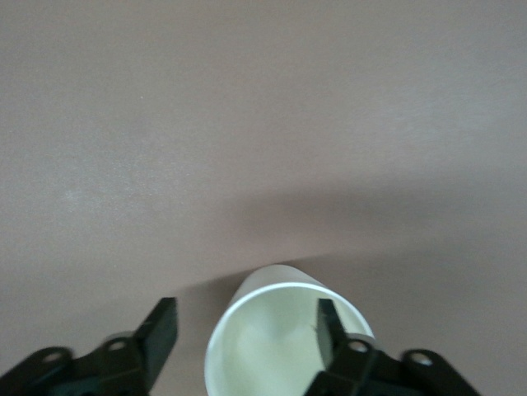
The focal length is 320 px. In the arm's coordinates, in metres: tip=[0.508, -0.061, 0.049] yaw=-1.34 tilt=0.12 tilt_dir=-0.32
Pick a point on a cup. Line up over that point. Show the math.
Cup: pixel (262, 350)
Where the gripper would land: (246, 293)
Error right in the image ≈ 0.009 m
Error up in the image ≈ -0.034 m
Image right, in the arm's axes = (cos(yaw), sin(yaw)) = (cos(-1.34), sin(-1.34)) = (0.229, -0.973)
Image up, in the arm's axes = (-sin(yaw), cos(yaw)) = (0.973, 0.229)
Move = error right × image right + error up × image up = 0.009 × (0.229, -0.973) + (-0.034) × (0.973, 0.229) = (-0.031, -0.017) m
Goal = tip + move = (0.508, -0.061) + (-0.031, -0.017) = (0.477, -0.078) m
Length of the move = √((-0.031)² + (-0.017)²) = 0.035 m
Lined up before moving (within 0.02 m)? 0.035 ≥ 0.02, so no
